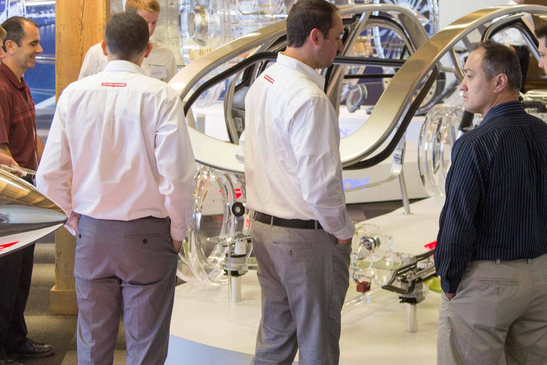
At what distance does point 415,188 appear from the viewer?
8759 mm

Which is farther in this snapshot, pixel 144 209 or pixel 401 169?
pixel 401 169

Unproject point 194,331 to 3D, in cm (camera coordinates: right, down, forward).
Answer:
(-33, 63, 391)

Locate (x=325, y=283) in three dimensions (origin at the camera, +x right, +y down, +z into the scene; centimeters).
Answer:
(18, 34, 307)

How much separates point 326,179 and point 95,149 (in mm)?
765

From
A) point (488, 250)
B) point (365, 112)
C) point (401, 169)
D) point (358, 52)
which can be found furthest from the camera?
point (365, 112)

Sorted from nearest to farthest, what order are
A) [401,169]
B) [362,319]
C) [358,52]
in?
[362,319], [401,169], [358,52]

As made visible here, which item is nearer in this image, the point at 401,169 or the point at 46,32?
the point at 401,169

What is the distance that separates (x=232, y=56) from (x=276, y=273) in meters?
1.58

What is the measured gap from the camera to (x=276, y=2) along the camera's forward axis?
7.96 metres

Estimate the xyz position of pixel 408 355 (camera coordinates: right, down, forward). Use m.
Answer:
(0.52, 0.67, 3.55)

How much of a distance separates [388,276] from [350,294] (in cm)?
22

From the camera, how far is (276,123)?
3.02 m

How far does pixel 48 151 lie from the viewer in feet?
10.2

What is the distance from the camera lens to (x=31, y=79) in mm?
14055

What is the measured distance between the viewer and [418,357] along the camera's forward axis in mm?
3525

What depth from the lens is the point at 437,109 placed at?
5740 mm

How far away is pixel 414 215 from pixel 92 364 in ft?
10.8

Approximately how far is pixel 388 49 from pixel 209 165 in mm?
4670

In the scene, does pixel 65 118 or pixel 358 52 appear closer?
pixel 65 118

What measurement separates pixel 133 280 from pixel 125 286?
0.05 metres

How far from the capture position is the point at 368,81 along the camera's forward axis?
12759mm

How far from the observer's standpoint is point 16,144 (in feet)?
14.8
